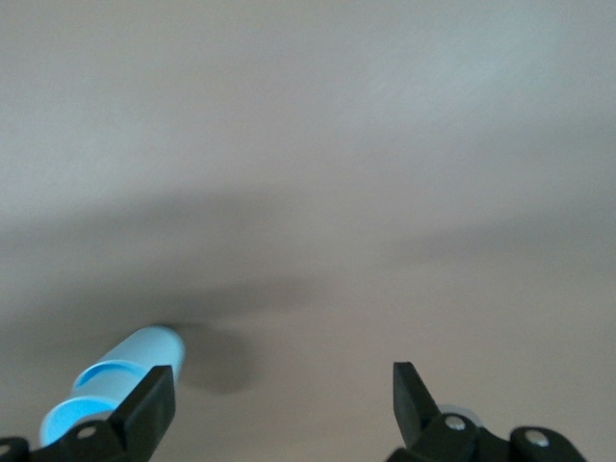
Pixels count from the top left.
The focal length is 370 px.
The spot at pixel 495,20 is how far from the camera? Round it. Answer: 31cm.
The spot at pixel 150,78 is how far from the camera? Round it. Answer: 32cm.
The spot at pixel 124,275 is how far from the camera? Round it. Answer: 36cm.
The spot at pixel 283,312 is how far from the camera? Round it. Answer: 38cm.
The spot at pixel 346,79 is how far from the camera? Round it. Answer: 32cm.
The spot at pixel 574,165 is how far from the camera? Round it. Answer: 34cm.
